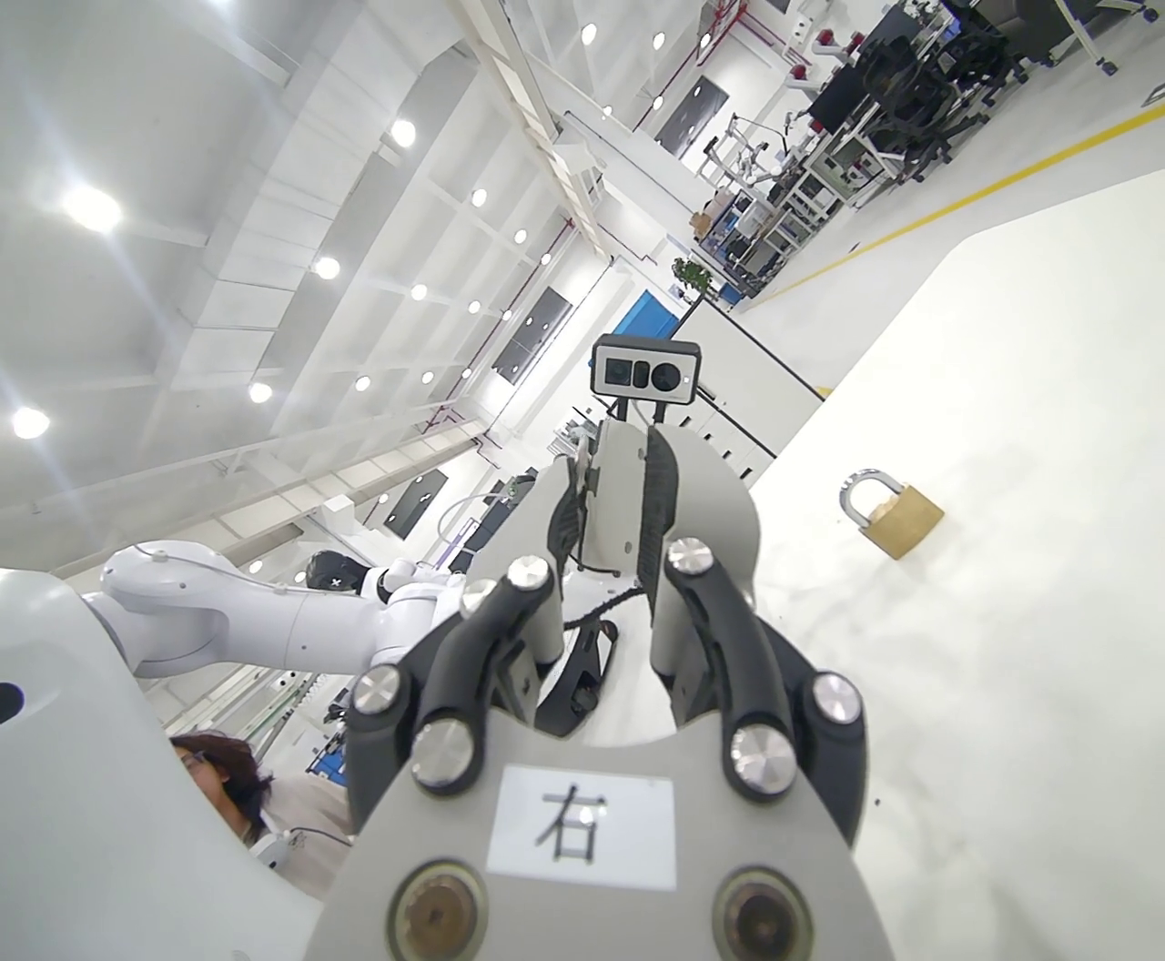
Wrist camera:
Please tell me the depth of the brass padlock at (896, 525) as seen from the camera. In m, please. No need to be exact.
0.29 m
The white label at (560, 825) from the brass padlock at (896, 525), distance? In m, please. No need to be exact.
0.31 m
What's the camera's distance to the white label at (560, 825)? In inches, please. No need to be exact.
2 in
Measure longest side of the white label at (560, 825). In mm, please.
24 mm
